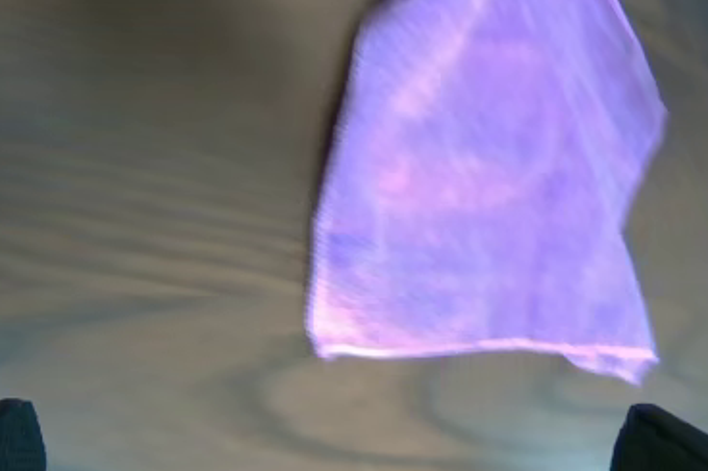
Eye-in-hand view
how far do I still have to push forward to be even with the cloth at (499, 131)
No need to be exact.
Answer: 24cm
Which way must you shift to be aligned with the cloth at (499, 131): left or right?
Answer: right
